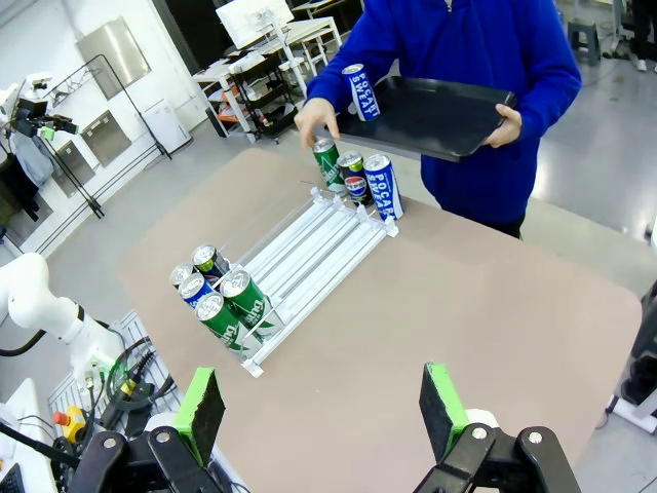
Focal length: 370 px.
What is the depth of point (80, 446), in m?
0.739
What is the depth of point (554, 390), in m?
0.417
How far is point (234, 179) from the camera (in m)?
1.081
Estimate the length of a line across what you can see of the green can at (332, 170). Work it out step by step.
True size ≈ 13.2 cm
Opposite edges: (320, 139), (342, 193)
Size in pixels = √((342 − 320)² + (193 − 139)²) = 58 px
